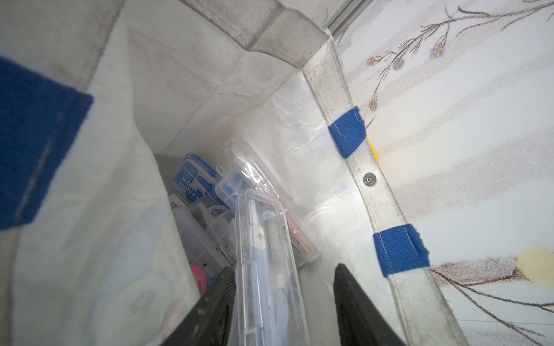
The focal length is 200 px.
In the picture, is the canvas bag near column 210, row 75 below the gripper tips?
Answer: no
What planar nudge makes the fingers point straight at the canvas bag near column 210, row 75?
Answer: 4.6 cm left, 8.2 cm up
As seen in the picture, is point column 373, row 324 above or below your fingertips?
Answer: below
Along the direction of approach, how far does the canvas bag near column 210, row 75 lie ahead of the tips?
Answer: 7.4 cm
